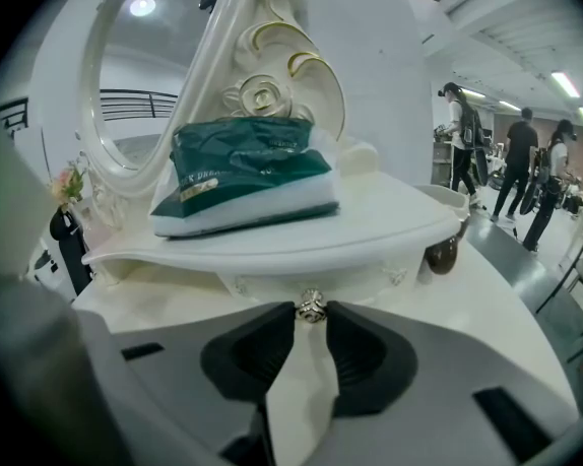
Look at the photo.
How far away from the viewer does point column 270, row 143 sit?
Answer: 107 mm
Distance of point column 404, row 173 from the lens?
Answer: 184 mm
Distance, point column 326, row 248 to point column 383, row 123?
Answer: 200 mm
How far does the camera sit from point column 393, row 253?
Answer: 64 mm
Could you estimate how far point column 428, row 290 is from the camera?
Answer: 113 mm
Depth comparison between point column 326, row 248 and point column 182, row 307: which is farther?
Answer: point column 182, row 307
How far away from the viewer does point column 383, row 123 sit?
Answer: 152 mm
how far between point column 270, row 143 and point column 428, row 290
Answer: 197 mm
